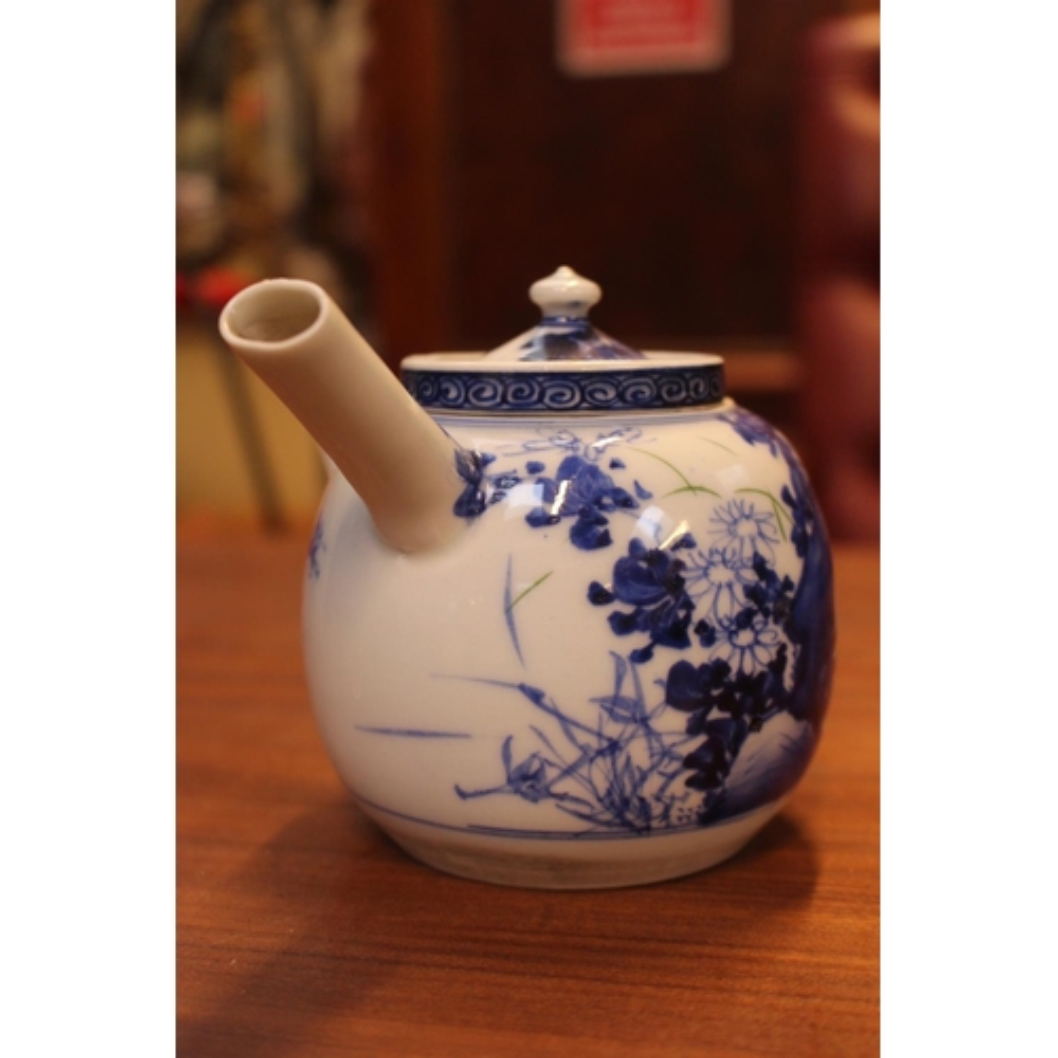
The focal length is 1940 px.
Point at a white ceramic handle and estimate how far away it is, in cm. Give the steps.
Position in the image: (566, 293)
Opposite edges: (530, 293), (602, 295)
Apparent size = √((602 - 530)² + (295 - 293)²) = 72 px
True size ≈ 1.7 cm
Depth = focal length × true size / apparent size = 1940 × 1.7 / 72 = 45.8 cm
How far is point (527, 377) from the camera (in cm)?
43.2
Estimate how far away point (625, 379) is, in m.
0.433
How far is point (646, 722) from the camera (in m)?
0.417
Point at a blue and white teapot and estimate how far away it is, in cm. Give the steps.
Position in the image: (551, 595)
Opposite edges: (305, 282), (741, 845)
Apparent size = √((741 - 305)² + (845 - 282)²) = 712 px
True size ≈ 15.5 cm
Depth = focal length × true size / apparent size = 1940 × 15.5 / 712 = 42.2 cm
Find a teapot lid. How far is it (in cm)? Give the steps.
Position in the image: (561, 365)
Opposite edges: (400, 369), (722, 365)
Apparent size = √((722 - 400)² + (369 - 365)²) = 322 px
True size ≈ 7.3 cm
Depth = focal length × true size / apparent size = 1940 × 7.3 / 322 = 44.0 cm
